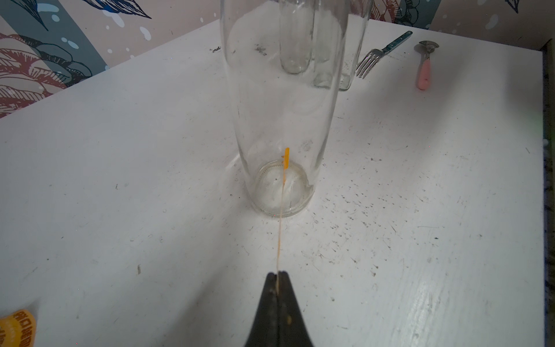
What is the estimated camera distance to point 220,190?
22.9 centimetres

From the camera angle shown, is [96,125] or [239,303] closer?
[239,303]

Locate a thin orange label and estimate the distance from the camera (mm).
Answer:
(279,240), 193 mm

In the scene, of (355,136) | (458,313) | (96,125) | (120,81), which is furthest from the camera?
(120,81)

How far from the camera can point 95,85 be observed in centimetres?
38.6

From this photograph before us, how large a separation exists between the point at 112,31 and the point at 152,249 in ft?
1.61

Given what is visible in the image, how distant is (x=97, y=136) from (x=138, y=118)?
61 mm

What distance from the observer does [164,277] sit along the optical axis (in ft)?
0.59

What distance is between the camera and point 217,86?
362 mm

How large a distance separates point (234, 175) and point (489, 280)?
0.851 feet

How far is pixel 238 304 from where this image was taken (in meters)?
0.16

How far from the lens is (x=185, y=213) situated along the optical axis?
21.5cm

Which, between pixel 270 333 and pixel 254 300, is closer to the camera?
pixel 270 333

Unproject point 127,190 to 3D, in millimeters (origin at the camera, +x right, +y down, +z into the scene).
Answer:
(-181, 24, 237)

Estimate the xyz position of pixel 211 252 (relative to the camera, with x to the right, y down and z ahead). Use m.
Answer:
(-0.063, 0.075, 0.190)

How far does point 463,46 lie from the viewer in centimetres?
39.9

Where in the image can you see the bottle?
[279,120]

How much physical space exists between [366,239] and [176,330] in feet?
0.59

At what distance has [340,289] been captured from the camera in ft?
0.55
